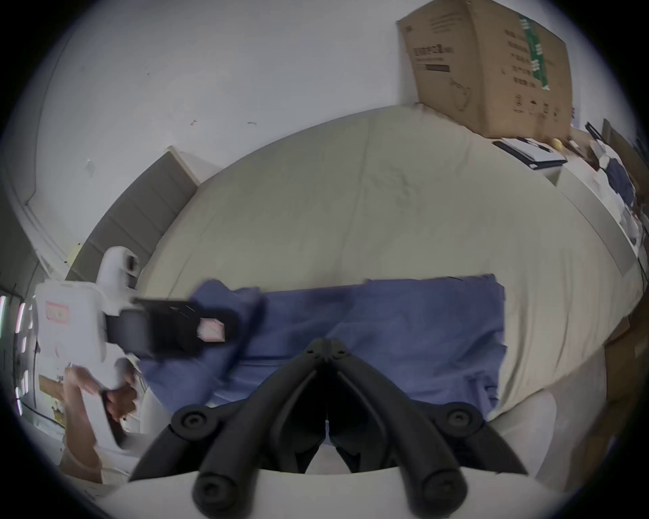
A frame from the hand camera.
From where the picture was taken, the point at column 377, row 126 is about 0.582 metres away.
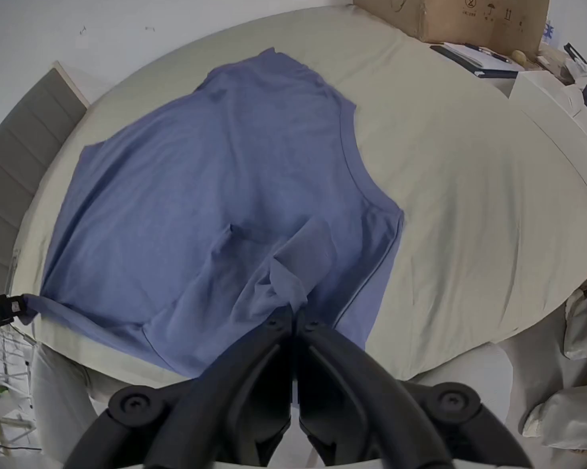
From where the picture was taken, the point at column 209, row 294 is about 0.197 metres away.
